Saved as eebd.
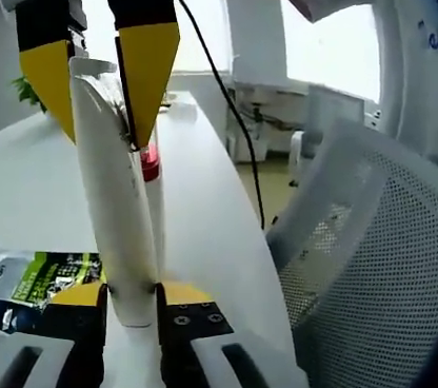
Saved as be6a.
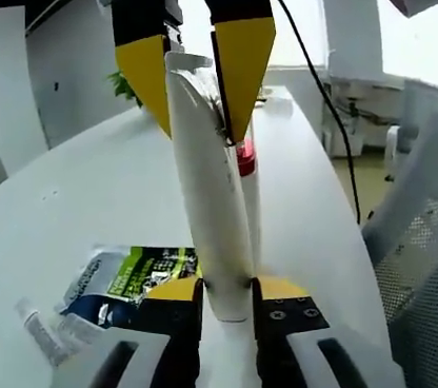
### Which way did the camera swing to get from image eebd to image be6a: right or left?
Left

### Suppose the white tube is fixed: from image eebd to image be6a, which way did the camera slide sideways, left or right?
Left

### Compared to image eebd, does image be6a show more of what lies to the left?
Yes

